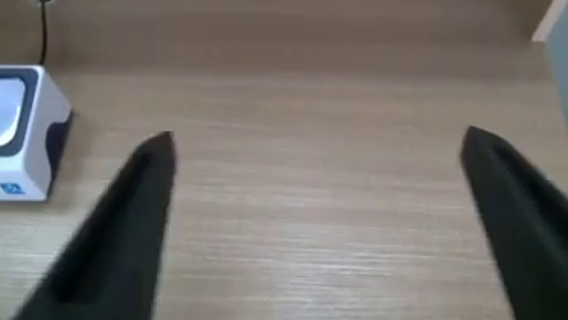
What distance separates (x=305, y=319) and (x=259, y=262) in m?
0.06

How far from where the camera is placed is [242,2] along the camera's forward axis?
1.924ft

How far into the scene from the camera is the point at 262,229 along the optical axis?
0.43 meters

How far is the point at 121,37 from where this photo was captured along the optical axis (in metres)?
0.56

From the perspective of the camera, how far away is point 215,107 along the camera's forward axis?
50.3cm

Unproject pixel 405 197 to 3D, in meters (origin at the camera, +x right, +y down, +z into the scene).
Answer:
(0.110, 0.034, 0.449)

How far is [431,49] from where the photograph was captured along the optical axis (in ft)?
1.77

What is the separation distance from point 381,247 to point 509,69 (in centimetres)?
24.9

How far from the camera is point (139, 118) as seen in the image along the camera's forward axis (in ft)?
1.63

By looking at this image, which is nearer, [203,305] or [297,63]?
[203,305]

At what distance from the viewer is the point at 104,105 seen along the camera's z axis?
506 mm

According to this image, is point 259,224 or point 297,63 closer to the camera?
point 259,224

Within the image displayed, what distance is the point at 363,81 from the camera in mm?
519

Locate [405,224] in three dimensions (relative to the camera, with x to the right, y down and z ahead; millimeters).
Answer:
(107, 57, 436)

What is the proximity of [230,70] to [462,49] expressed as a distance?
24.9 centimetres

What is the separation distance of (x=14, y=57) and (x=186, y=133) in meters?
0.22

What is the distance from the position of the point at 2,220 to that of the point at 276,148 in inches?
10.02

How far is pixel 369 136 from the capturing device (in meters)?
0.48

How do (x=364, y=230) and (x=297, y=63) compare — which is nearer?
(x=364, y=230)

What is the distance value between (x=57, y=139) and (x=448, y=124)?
1.238 feet

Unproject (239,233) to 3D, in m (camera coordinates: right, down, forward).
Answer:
(-0.038, 0.064, 0.430)
